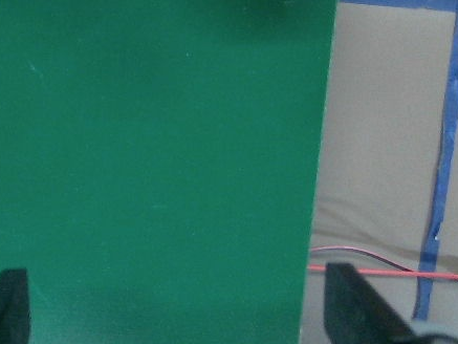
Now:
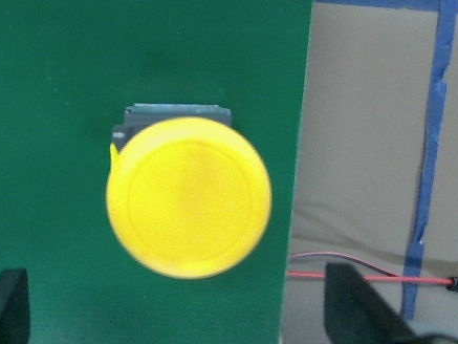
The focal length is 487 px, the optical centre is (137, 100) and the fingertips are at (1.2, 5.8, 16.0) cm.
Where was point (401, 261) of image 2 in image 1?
[417, 257]
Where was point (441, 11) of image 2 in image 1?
out of view
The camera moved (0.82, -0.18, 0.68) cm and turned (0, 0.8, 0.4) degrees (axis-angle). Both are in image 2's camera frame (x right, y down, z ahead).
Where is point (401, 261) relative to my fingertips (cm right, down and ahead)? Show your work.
In image 1: (417, 257)
Lens distortion: small
Corrected for the turn = (417, 257) rotated by (0, -0.8, -0.4) degrees = (409, 254)
Parallax in x = 409 - 401 = 8 px, too small to triangulate
Depth ~ 27.1 cm
Right of the camera = (x - centre x) * depth / focal length = (401 - 137) * 27.1 / 487 = 14.7 cm
Down from the camera = (y - centre y) * depth / focal length = (261 - 100) * 27.1 / 487 = 9.0 cm
From the fingertips = (right, down, depth) - fingertips = (14.7, 9.0, 27.1) - (1.2, 5.8, 16.0) = (13.5, 3.2, 11.1) cm
Is that point where the fingertips would close? no
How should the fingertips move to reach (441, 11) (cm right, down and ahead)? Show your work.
In image 1: out of view, so can't triangulate
Depth ~ 25.5 cm
Right of the camera = (x - centre x) * depth / focal length = (441 - 137) * 25.5 / 487 = 15.9 cm
Down from the camera = (y - centre y) * depth / focal length = (11 - 100) * 25.5 / 487 = -4.7 cm
From the fingertips = (right, down, depth) - fingertips = (15.9, -4.7, 25.5) - (1.2, 5.8, 16.0) = (14.7, -10.5, 9.5) cm
Is that point where the fingertips would close? no
